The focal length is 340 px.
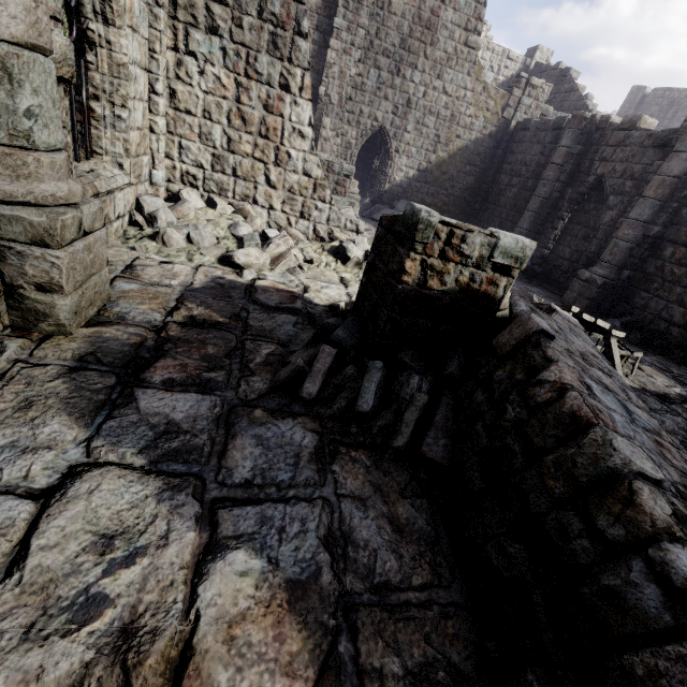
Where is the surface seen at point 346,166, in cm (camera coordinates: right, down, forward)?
(9, -614, 1195)

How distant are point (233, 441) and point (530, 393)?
2.49 m

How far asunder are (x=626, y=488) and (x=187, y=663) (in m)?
2.46

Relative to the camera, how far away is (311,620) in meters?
2.02

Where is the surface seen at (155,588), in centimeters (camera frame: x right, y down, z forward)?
(-107, 139, 195)

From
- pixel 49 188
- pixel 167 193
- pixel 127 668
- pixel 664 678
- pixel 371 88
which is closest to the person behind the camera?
pixel 664 678

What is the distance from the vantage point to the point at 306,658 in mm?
1870

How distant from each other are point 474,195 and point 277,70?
1479 cm

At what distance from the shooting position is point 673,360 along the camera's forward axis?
9211 millimetres

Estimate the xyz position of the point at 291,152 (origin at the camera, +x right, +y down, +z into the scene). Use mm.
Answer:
(-1177, -4307, 7766)

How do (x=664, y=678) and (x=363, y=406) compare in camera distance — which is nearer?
(x=664, y=678)

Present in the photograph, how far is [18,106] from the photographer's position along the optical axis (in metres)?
2.79

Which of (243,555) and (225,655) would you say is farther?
(243,555)

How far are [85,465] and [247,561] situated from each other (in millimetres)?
1361

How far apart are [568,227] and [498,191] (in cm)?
517

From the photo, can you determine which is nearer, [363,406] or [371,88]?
[363,406]

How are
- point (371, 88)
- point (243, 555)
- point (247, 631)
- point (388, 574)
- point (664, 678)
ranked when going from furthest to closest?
point (371, 88)
point (388, 574)
point (243, 555)
point (247, 631)
point (664, 678)

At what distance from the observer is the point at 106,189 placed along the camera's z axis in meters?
5.51

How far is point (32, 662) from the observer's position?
1589mm

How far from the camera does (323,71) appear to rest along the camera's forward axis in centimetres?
1476

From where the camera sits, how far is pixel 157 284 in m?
5.13

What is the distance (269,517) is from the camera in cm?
249

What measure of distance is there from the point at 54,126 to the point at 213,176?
509 centimetres
